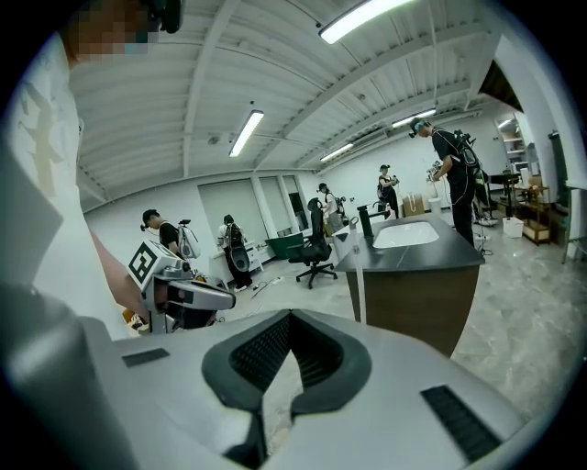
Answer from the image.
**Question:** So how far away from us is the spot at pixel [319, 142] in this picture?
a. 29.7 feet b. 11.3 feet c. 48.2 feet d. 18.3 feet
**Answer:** b. 11.3 feet

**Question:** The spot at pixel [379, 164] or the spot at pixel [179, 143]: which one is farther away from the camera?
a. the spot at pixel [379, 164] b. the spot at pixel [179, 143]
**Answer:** a. the spot at pixel [379, 164]

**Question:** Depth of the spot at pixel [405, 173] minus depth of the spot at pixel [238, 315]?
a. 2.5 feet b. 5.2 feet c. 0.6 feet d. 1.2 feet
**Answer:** b. 5.2 feet

